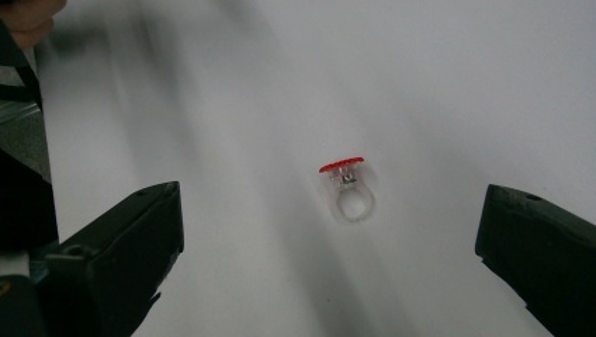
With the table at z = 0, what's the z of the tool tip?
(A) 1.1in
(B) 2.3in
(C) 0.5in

B

